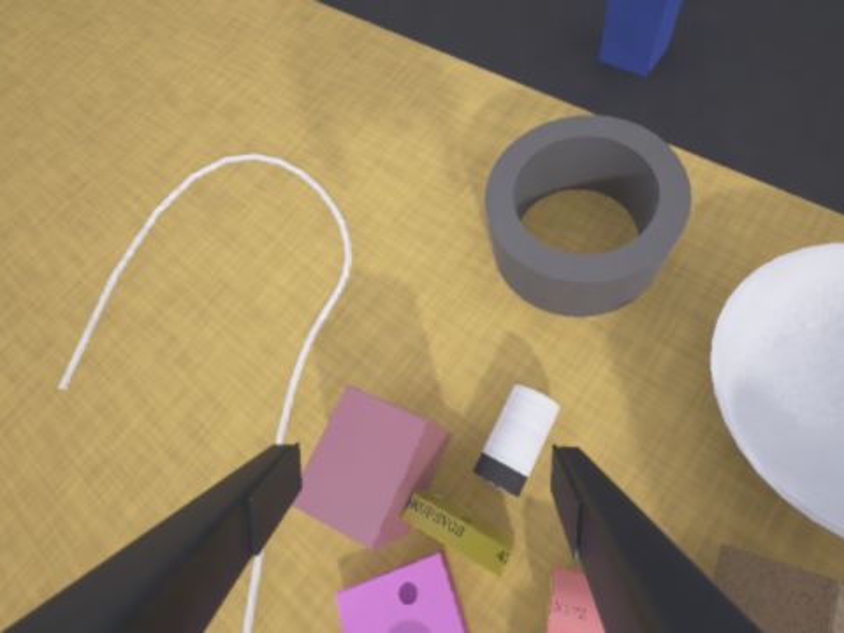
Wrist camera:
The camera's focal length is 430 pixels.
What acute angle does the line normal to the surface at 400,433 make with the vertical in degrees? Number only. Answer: 0
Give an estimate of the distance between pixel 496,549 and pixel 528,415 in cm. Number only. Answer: 6.1
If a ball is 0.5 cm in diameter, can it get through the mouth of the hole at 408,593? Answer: Yes
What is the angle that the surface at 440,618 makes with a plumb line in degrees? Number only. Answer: 90
